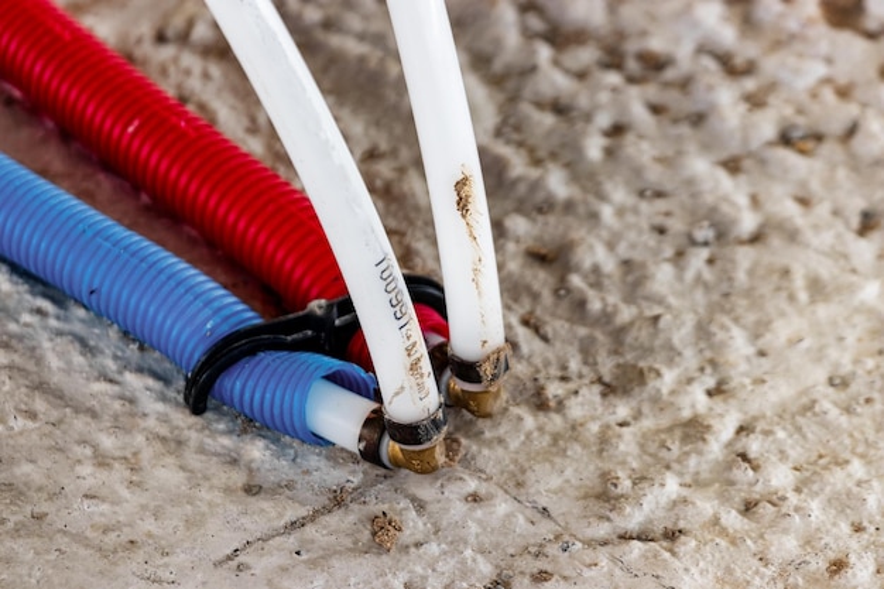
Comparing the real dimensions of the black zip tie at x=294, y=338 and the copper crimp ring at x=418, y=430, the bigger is the black zip tie.
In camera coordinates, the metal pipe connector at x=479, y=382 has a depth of 49.6 centimeters.
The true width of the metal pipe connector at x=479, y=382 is 2.2 centimeters.
